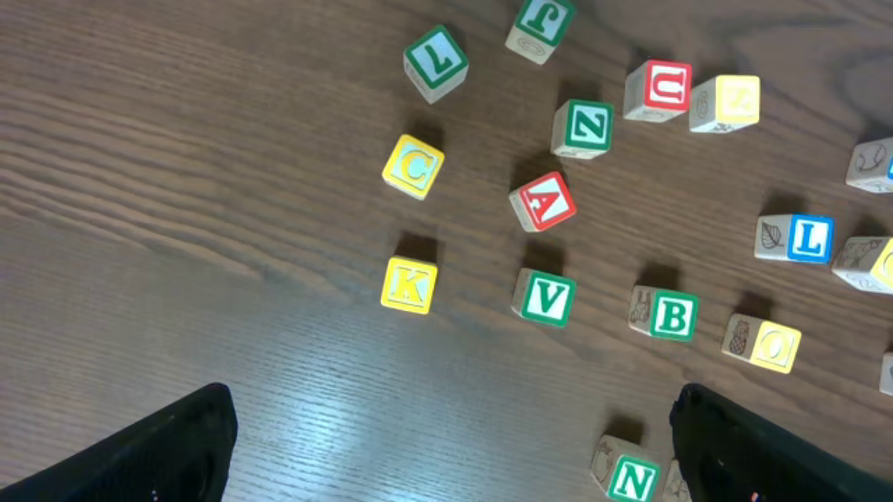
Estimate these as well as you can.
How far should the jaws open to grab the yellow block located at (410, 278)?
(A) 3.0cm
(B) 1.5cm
A
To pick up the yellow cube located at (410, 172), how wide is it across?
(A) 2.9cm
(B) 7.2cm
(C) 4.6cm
A
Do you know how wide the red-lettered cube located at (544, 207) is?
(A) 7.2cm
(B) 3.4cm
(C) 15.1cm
B
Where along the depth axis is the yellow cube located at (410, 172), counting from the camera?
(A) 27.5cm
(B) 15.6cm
A
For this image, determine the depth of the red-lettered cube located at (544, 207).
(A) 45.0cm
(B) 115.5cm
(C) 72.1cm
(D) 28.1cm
D
